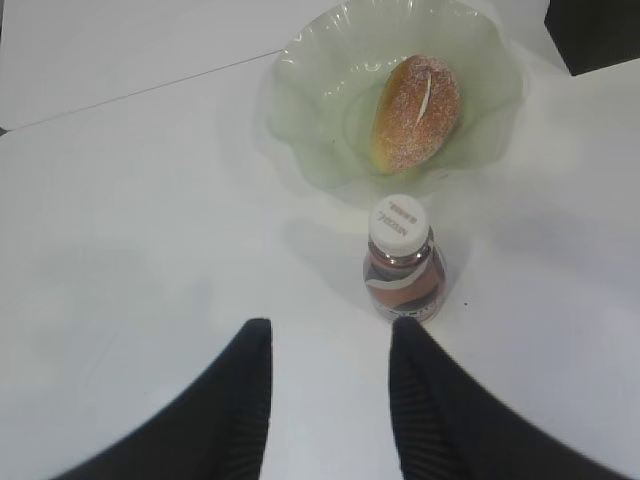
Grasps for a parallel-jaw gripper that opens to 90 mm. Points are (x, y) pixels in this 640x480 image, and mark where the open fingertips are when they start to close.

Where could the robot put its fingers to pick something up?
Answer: [[352, 261], [450, 249]]

